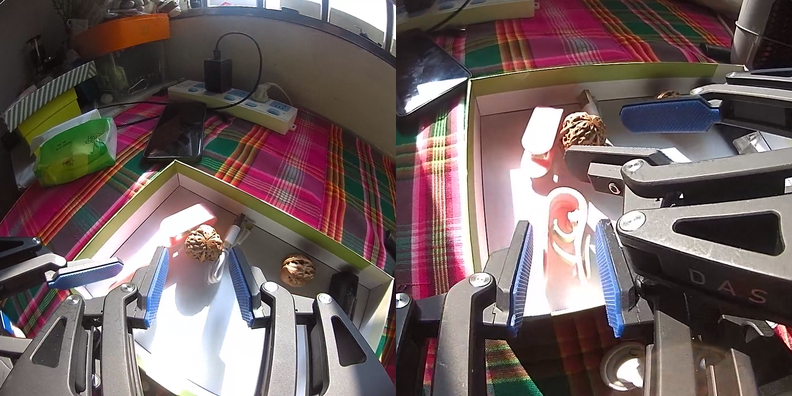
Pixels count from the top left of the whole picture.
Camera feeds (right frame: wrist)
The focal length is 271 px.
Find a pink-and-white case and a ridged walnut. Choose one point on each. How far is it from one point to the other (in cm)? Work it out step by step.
Pink-and-white case: pixel (539, 132), depth ≈ 15.6 cm
Ridged walnut: pixel (583, 129), depth ≈ 15.0 cm
Offset in the image plane ≈ 2.4 cm
Depth offset = 15.6 − 15.0 = 0.6 cm
Total distance = √(offset in the image plane² + depth offset²) = √(2.4² + 0.6²) = 2.5 cm
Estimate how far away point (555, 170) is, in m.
0.169
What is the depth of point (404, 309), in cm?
6.1
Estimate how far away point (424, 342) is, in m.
0.063
